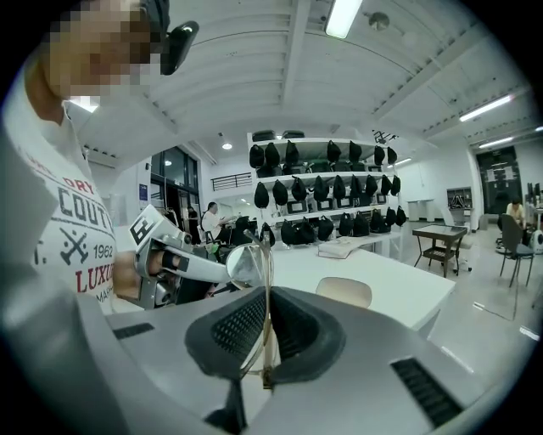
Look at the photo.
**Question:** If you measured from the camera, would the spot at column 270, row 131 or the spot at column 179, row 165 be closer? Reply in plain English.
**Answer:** When the spot at column 270, row 131 and the spot at column 179, row 165 are compared by distance to the camera, the closer is the spot at column 270, row 131.

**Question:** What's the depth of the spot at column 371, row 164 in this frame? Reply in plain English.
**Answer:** From the viewpoint of this photo, the spot at column 371, row 164 is 1.49 metres away.

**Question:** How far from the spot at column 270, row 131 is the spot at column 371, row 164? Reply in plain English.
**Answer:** Measured point to point, the spot at column 371, row 164 and the spot at column 270, row 131 are 1.48 metres apart.

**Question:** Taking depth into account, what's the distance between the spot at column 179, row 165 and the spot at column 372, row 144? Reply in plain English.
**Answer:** A straight line from the spot at column 179, row 165 to the spot at column 372, row 144 would be 5.94 metres long.

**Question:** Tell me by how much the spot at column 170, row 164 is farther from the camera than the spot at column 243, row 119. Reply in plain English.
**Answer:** From the camera, the spot at column 170, row 164 is more distant than the spot at column 243, row 119 by 1.97 metres.

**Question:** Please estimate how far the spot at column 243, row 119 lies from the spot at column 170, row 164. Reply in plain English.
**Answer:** The spot at column 170, row 164 lies at a distance from the spot at column 243, row 119 of about 3.79 metres.

